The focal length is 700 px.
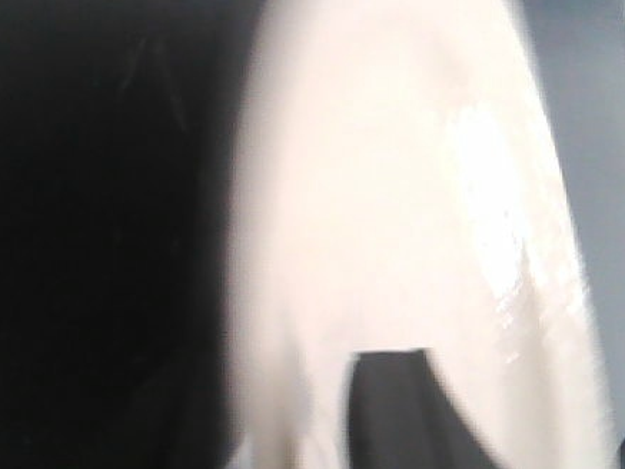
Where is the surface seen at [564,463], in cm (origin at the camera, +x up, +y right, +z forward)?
(-7.5, 8.2, 23.3)

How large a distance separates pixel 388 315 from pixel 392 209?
2.7 cm

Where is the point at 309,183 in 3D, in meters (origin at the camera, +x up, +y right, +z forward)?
(0.011, -0.001, 0.151)

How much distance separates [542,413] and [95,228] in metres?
0.162

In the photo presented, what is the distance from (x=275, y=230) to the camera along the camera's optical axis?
0.480 ft

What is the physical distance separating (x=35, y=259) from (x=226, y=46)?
0.229ft

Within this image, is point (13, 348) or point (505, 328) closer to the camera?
point (13, 348)

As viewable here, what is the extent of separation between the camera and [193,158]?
0.504 feet

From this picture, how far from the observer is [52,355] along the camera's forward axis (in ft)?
0.404

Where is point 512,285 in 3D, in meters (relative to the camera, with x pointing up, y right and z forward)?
(-0.016, 0.065, 0.229)

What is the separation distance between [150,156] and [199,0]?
0.040 m

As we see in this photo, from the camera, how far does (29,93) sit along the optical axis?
12.6 centimetres

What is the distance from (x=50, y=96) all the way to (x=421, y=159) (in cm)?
9.7

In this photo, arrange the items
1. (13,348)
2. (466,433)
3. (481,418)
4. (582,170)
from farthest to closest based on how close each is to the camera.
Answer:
(582,170) > (481,418) > (13,348) > (466,433)

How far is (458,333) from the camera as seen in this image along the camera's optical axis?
205 mm

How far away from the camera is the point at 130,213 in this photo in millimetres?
140

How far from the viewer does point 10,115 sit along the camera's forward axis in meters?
0.123

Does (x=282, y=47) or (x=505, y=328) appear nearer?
(x=282, y=47)

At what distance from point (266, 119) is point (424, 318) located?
69mm

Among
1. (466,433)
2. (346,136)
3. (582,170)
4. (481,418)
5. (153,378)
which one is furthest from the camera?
(582,170)

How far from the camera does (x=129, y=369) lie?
0.136m

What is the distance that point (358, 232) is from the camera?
0.542ft

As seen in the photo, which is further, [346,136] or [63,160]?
[346,136]
